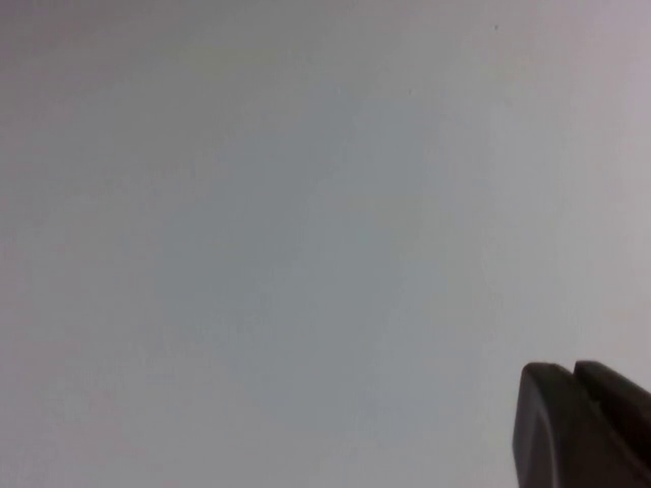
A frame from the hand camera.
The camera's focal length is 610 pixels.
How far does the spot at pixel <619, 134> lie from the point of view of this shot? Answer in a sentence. The depth at the spot at pixel <619, 134> is 0.415 m.
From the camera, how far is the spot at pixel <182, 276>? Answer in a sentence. The spot at pixel <182, 276> is at a depth of 0.391 m.
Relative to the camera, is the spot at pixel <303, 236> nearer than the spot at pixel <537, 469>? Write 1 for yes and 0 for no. 0
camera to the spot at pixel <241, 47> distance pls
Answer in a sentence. The spot at pixel <241, 47> sits 0.414 m from the camera.
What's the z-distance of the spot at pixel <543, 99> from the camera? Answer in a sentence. From the lens, the spot at pixel <543, 99> is about 0.416 m away.
